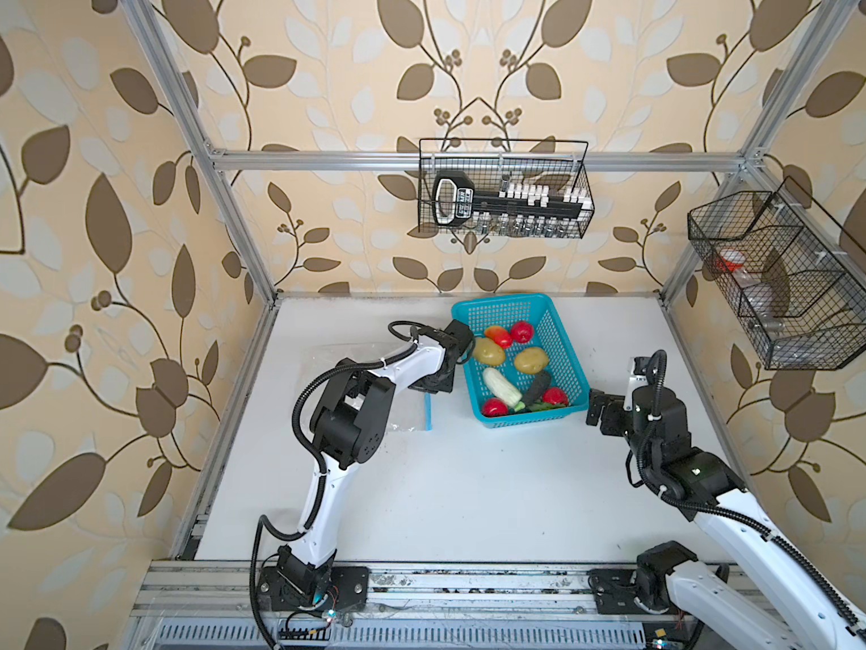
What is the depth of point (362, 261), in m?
1.17
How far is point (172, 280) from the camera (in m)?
0.84
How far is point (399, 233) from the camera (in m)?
1.10
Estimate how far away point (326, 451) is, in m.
0.61
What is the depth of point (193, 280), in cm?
91.8
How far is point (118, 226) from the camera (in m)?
0.73
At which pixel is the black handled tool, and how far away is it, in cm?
(455, 199), 84.7 cm
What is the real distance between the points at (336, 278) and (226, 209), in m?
0.32
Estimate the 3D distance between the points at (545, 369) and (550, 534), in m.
0.38
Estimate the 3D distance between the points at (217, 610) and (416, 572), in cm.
35.3
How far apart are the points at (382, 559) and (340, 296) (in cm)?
71.2
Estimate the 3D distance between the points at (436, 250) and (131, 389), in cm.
74.3
